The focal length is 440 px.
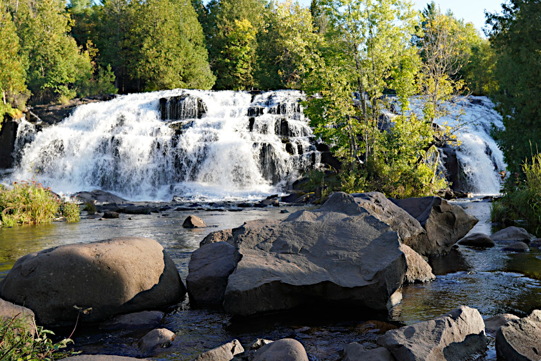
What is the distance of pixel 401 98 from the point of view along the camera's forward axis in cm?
1556

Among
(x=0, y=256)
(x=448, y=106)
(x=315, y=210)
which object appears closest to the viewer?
(x=315, y=210)

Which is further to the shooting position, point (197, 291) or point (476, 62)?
point (476, 62)

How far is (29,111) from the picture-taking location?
2931 centimetres

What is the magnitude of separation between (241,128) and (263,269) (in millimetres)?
20617

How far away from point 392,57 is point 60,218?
1261 cm

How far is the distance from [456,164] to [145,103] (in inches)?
752

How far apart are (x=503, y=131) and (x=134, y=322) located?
13.0m

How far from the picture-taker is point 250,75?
137 feet

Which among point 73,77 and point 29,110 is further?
point 73,77

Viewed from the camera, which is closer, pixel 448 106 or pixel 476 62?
pixel 448 106

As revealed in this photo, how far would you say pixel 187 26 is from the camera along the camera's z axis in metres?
41.2

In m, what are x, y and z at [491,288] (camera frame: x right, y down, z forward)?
(2.85, 1.39, 5.70)

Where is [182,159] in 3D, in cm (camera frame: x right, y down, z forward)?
(-463, -110, 2325)

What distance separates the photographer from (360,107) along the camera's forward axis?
1836cm

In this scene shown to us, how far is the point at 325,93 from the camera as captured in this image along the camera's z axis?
1655 cm

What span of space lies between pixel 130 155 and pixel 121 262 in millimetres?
19538

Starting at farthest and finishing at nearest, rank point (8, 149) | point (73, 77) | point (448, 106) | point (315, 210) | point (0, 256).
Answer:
point (73, 77), point (8, 149), point (448, 106), point (0, 256), point (315, 210)

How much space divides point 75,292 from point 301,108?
23.0 metres

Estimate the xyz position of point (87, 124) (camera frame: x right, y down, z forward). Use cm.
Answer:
(-1105, -337, 2672)

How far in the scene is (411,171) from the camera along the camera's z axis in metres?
15.4

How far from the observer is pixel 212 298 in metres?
5.25

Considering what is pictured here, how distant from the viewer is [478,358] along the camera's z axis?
3.60 metres
